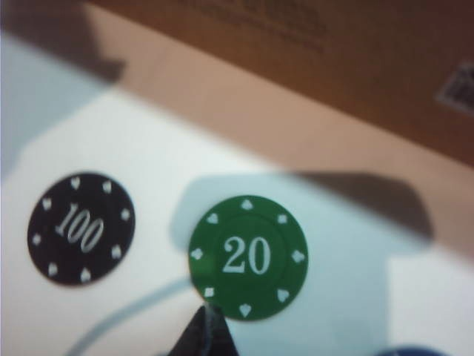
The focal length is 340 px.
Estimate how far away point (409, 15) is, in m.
0.070
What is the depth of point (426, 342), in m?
0.097
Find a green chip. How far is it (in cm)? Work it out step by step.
Pixel: (249, 250)
Endpoints: (201, 219), (296, 294)
Size in pixels = √((296 - 201)² + (294 - 219)²) = 121 px
Physical size ≈ 3.9 cm
Depth = focal length · physical size / size in pixels = 340 · 3.9 / 121 = 11.0 cm
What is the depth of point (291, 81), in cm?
11.6
